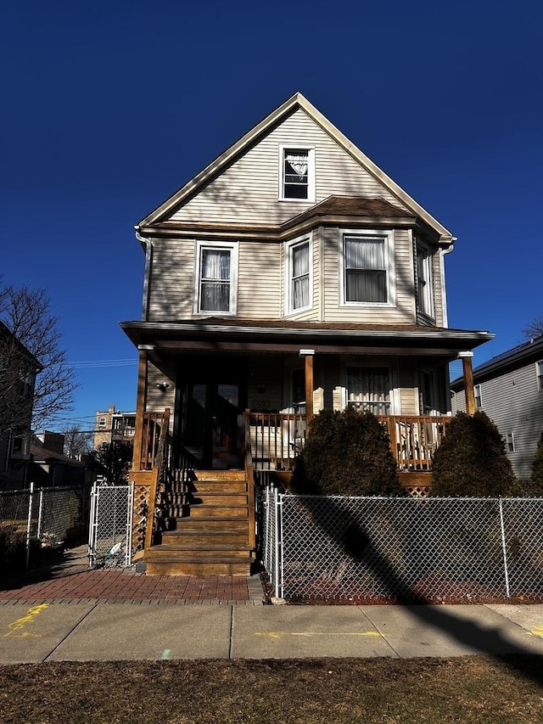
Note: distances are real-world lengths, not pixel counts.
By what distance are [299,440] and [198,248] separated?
528cm

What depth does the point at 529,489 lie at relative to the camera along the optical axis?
8805 mm

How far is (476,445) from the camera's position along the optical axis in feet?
25.1

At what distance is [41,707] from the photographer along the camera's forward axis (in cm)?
344

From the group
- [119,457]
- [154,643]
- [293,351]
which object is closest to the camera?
[154,643]

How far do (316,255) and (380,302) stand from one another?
1821 millimetres

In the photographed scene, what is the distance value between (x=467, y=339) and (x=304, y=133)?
7.13m

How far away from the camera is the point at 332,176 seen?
1342 cm

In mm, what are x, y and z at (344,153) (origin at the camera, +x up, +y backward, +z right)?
(5405, -13602, 1878)

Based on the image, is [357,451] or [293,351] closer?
[357,451]

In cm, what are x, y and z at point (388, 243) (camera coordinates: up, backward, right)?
(274, -1212, 269)

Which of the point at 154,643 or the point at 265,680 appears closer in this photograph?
the point at 265,680

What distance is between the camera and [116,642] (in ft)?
15.5

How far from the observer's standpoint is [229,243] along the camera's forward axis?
12.7m

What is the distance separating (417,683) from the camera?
12.7 ft

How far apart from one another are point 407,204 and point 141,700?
1220 centimetres

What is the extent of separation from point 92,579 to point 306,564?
2960 mm

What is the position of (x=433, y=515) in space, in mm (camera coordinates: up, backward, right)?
(-2096, -7168, 2217)

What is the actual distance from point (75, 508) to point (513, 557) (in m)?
9.81

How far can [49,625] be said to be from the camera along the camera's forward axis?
5156mm

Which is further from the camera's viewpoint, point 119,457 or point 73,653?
point 119,457

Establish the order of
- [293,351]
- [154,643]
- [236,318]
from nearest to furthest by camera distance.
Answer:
[154,643] < [293,351] < [236,318]

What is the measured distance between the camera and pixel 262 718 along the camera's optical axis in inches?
131
